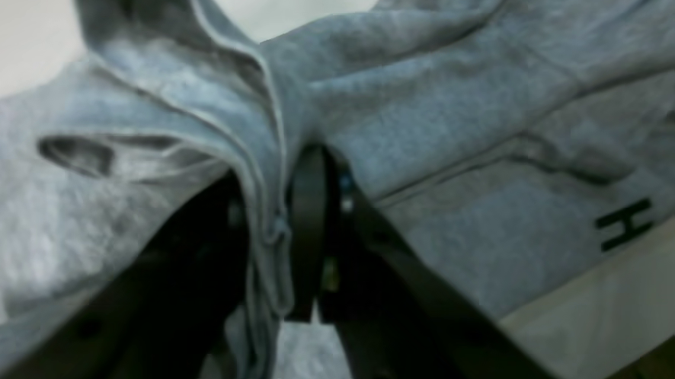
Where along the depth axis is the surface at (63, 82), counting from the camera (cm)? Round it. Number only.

17

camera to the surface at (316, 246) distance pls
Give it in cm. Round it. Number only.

10

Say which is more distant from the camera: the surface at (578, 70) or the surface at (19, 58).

surface at (578, 70)

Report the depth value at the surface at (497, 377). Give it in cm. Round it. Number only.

6

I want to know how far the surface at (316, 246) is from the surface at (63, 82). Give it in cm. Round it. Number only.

15

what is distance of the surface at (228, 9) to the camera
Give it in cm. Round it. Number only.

20

